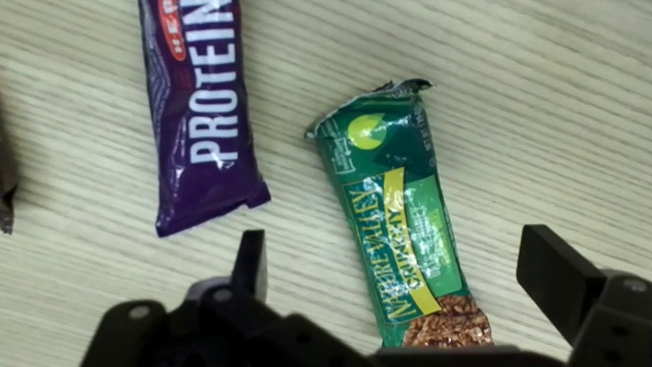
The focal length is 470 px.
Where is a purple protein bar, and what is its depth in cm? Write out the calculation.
Location: (212, 182)
Edge pixels: (149, 101), (246, 93)
Size in the image = √((246 - 149)² + (101 - 93)²) = 97 px
True size ≈ 3.7 cm
Distance = focal length × true size / size in the image = 470 × 3.7 / 97 = 17.9 cm
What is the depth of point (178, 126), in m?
0.16
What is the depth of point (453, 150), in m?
0.20
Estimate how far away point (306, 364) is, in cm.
8.2
